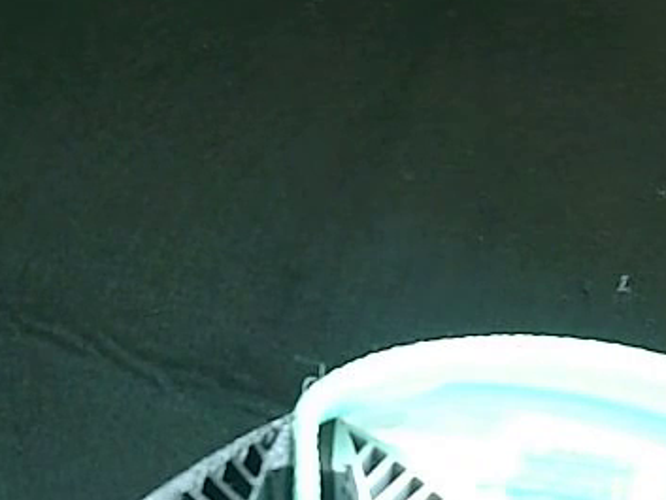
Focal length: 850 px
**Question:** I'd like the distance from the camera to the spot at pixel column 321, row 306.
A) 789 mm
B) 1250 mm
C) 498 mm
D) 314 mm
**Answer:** D

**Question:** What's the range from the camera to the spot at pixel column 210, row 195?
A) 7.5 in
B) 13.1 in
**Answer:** B

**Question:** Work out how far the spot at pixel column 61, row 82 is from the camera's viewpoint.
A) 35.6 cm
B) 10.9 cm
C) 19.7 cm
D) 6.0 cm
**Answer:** A

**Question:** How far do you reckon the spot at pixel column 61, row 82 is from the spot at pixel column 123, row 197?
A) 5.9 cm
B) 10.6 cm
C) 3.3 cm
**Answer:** A

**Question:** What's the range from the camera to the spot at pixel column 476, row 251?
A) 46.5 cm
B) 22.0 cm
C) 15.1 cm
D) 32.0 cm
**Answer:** D

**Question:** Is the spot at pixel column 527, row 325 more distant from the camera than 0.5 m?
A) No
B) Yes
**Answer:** A

